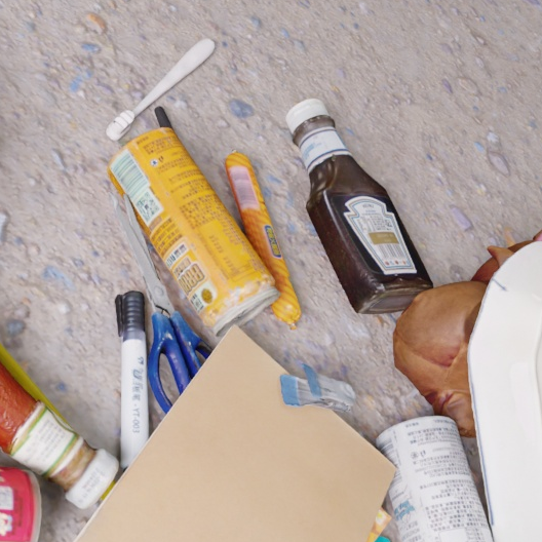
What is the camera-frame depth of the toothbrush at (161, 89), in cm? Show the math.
Opposite edges: (107, 137), (213, 40)
Real size parallel to the image plane ≈ 11.7 cm
Size in pixels = √((213 - 107)² + (137 - 40)²) = 144 px
Focal length ≈ 940 px
Distance from the camera = focal length · real size / size in pixels = 940 · 11.7 / 144 = 76.4 cm
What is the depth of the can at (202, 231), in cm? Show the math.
Opposite edges: (131, 138), (251, 318)
Real size parallel to the image plane ≈ 15.2 cm
Size in pixels = √((251 - 131)² + (318 - 138)²) = 216 px
Distance from the camera = focal length · real size / size in pixels = 940 · 15.2 / 216 = 66.1 cm
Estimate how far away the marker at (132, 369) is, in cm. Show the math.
Opposite edges: (127, 291), (133, 460)
Real size parallel to the image plane ≈ 10.8 cm
Size in pixels = √((133 - 127)² + (460 - 291)²) = 169 px
Distance from the camera = focal length · real size / size in pixels = 940 · 10.8 / 169 = 60.1 cm
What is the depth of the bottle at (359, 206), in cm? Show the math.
Opposite edges: (298, 102), (401, 311)
Real size parallel to the image plane ≈ 19.3 cm
Size in pixels = √((401 - 298)² + (311 - 102)²) = 233 px
Distance from the camera = focal length · real size / size in pixels = 940 · 19.3 / 233 = 77.9 cm
